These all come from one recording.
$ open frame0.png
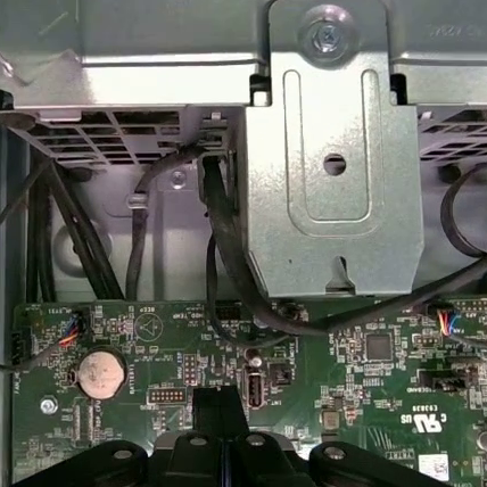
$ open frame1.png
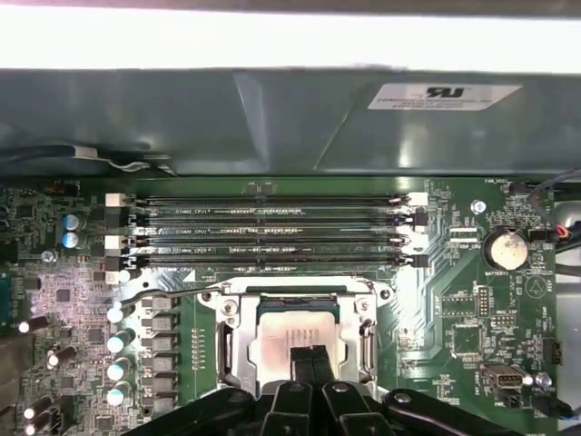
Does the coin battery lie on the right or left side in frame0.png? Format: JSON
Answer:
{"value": "left"}
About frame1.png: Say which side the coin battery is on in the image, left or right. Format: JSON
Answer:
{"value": "right"}
